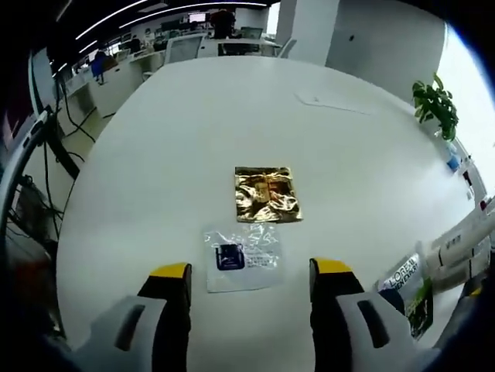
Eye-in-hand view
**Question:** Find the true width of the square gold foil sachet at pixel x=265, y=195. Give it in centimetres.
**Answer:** 6.1cm

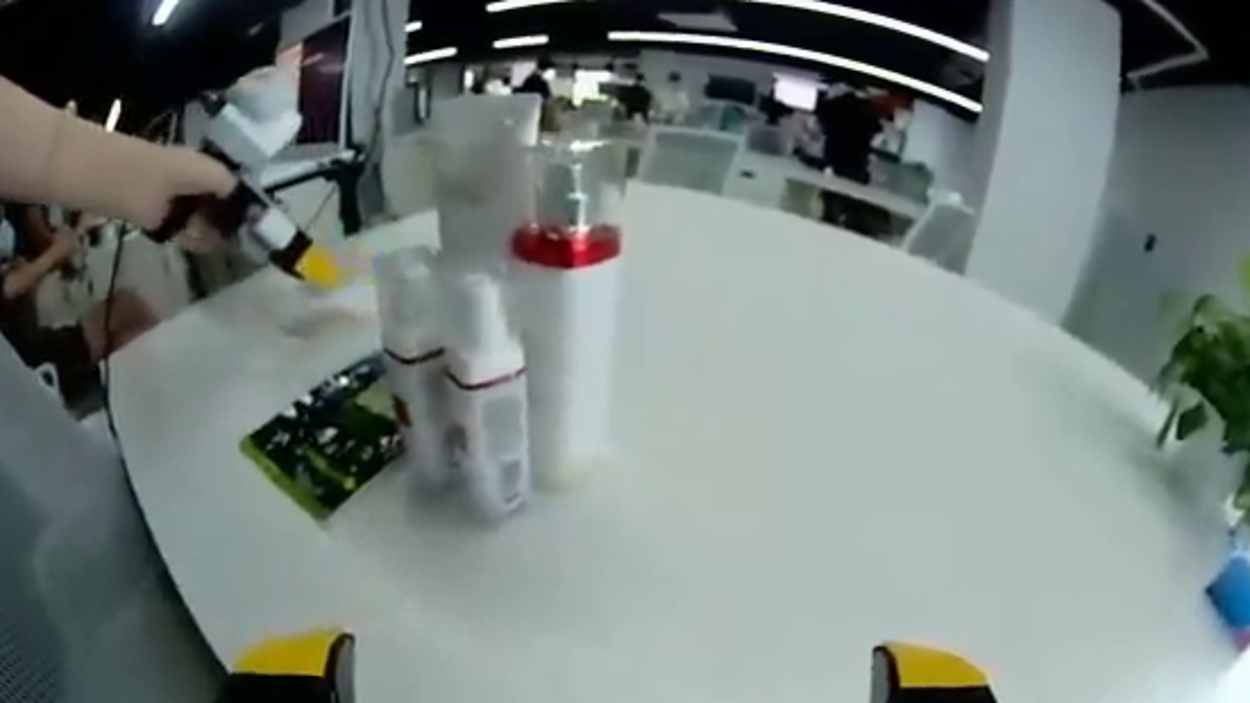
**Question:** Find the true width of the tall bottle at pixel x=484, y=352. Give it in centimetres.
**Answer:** 3.1cm

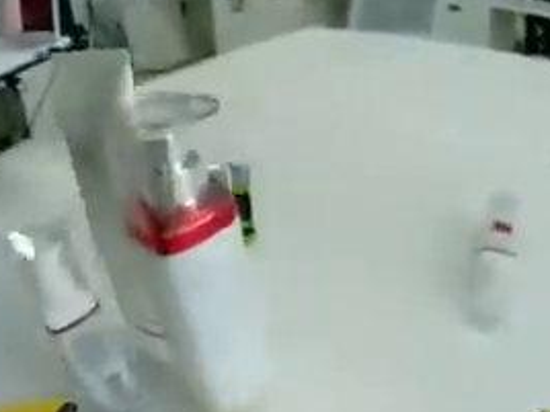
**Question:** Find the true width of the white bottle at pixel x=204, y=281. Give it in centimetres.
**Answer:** 4.3cm

